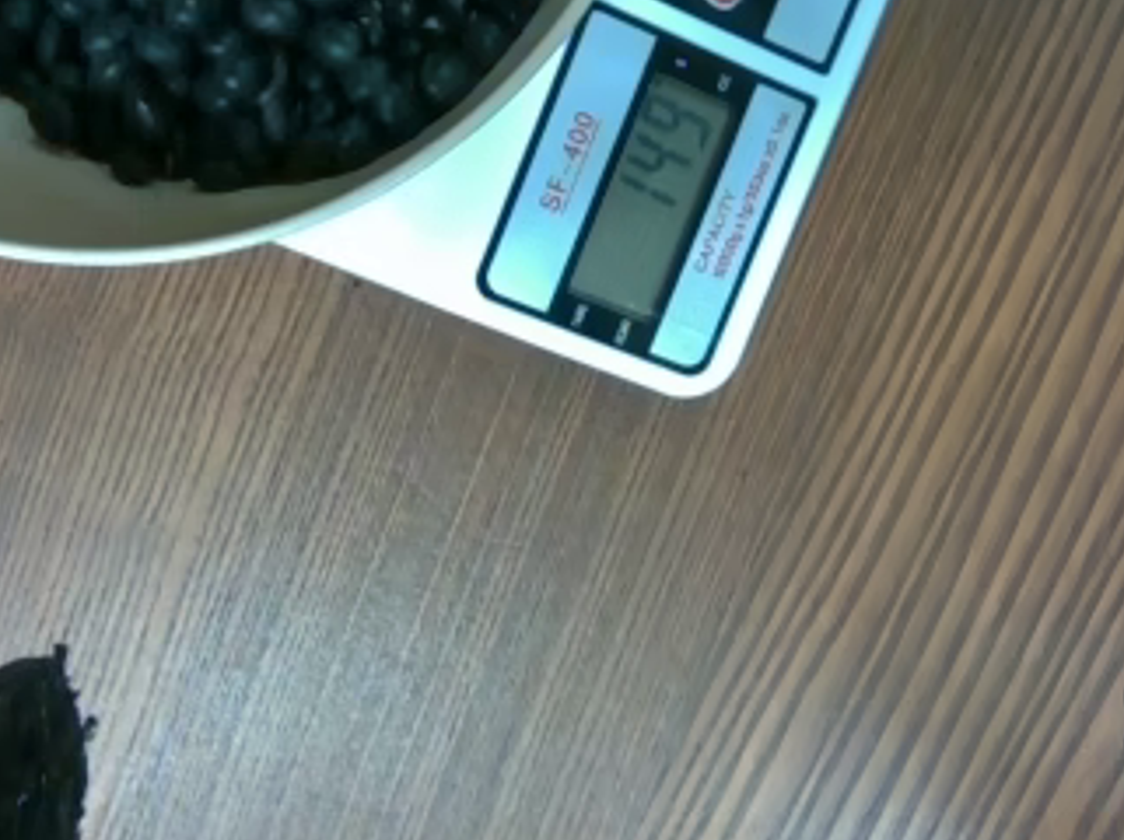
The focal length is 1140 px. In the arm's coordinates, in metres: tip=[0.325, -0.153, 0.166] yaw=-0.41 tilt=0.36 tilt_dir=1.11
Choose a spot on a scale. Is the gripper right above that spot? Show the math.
Scale: pixel (600, 229)
Going straight down, the gripper lands at: (618, 398)
Offset right in the image: about -0.005 m
Offset up in the image: about 0.041 m
Image right, in the arm's axes = (cos(yaw), sin(yaw)) = (cos(-0.41), sin(-0.41)) = (0.917, -0.399)
Image up, in the arm's axes = (-sin(yaw), cos(yaw)) = (0.399, 0.917)
Move = offset right * image right + offset up * image up = -0.005 * (0.917, -0.399) + 0.041 * (0.399, 0.917) = (0.012, 0.040) m
Goal = tip + move = (0.325, -0.153) + (0.012, 0.040) = (0.337, -0.113) m
Distance to move = sqrt(0.012^2 + 0.040^2) = 0.042 m
Lined up (within 0.02 m)? 0.042 >= 0.02, so no
